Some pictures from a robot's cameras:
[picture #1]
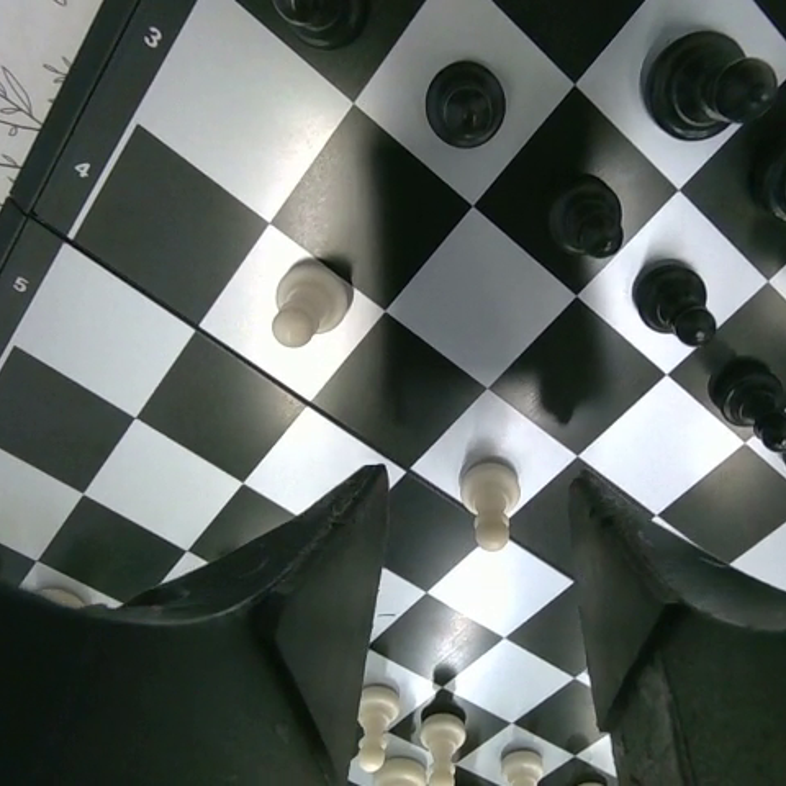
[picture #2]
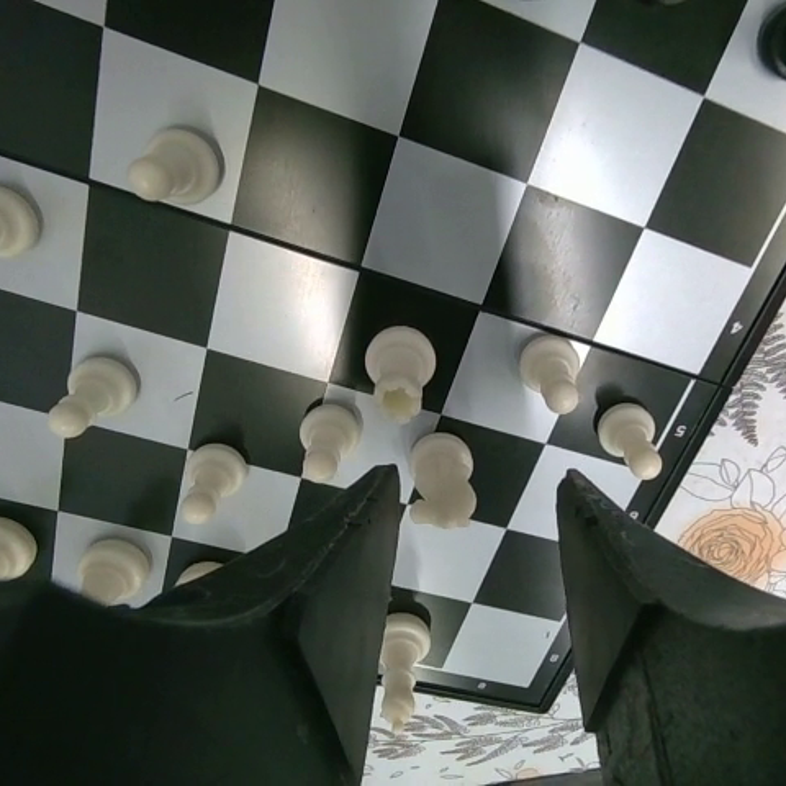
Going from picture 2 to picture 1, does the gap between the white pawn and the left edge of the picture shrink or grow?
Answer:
grow
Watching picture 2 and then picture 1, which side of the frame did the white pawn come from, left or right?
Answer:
left
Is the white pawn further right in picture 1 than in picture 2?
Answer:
yes
